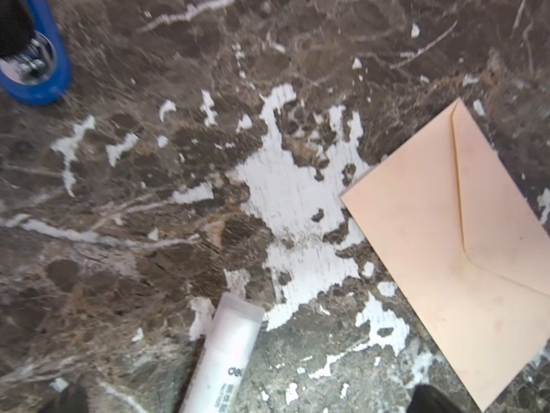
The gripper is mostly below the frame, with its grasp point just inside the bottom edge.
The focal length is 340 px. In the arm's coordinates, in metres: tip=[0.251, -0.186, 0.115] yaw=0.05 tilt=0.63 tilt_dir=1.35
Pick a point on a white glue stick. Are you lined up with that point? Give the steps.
White glue stick: at (211, 400)
Spot straight below the gripper: (213, 339)
Offset right in the picture ≈ -0.001 m
Offset up in the picture ≈ -0.027 m
Picture right, in the arm's axes = (cos(yaw), sin(yaw)) = (cos(0.05), sin(0.05)) = (0.999, 0.050)
Picture up, in the arm's axes = (-sin(yaw), cos(yaw)) = (-0.050, 0.999)
Move = offset right × picture right + offset up × picture up = -0.001 × (0.999, 0.050) + (-0.027) × (-0.050, 0.999) = (0.000, -0.027) m
Target = tip + move = (0.251, -0.186) + (0.000, -0.027) = (0.251, -0.213) m
Length of the move = √(0.000² + (-0.027)²) = 0.027 m
Lined up (within 0.02 m)? 0.027 ≥ 0.02, so no
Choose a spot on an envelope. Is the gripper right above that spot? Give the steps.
Envelope: at (461, 249)
Spot straight below the gripper: (213, 339)
Offset right in the picture ≈ 0.164 m
Offset up in the picture ≈ 0.043 m
Picture right, in the arm's axes = (cos(yaw), sin(yaw)) = (cos(0.05), sin(0.05)) = (0.999, 0.050)
Picture up, in the arm's axes = (-sin(yaw), cos(yaw)) = (-0.050, 0.999)
Move = offset right × picture right + offset up × picture up = 0.164 × (0.999, 0.050) + 0.043 × (-0.050, 0.999) = (0.162, 0.051) m
Target = tip + move = (0.251, -0.186) + (0.162, 0.051) = (0.413, -0.135) m
Length of the move = √(0.162² + 0.051²) = 0.170 m
Lined up (within 0.02 m)? 0.170 ≥ 0.02, so no
